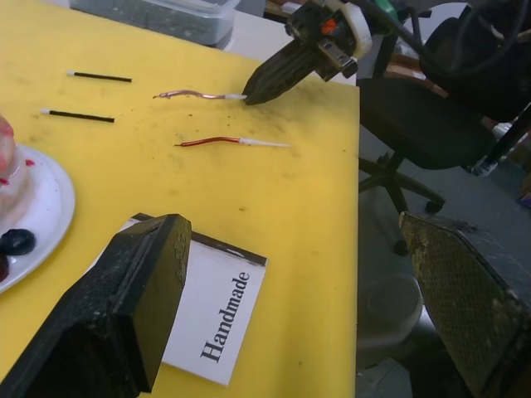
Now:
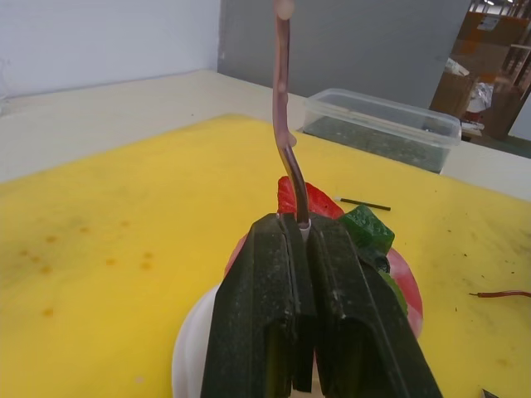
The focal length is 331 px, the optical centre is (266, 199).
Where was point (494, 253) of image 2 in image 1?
[221, 111]
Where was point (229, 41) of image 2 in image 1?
out of view
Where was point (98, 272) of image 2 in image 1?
out of view
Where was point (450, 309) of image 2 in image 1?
[147, 159]
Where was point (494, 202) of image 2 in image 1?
[251, 70]
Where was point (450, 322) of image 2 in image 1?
[141, 169]
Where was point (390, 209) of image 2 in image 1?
[131, 80]
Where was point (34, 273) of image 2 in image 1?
out of view
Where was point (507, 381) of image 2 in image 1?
[168, 204]
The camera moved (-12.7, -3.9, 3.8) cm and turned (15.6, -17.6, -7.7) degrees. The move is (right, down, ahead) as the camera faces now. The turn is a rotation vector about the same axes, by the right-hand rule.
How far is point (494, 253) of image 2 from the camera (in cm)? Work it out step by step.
Match in image 1: (221, 111)
Lens distortion: small
With the camera's turn undone = (221, 111) rotated by (-15.6, 17.6, 7.7) degrees = (330, 205)
Disparity in x = 330 − 494 = -164 px
Pixels from centre = 330 − 266 = 64 px
Depth = (focal length × move right − pixels from centre × move ahead) / disparity = (331 × (-12.7) − 64 × 3.8) / (-164) = (-4203.7 − 243.2) / (-164) = -4446.9 / (-164) = 27.1 cm
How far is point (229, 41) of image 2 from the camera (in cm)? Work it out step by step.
Match in image 1: out of view, so can't triangulate
Depth ≈ 84.0 cm
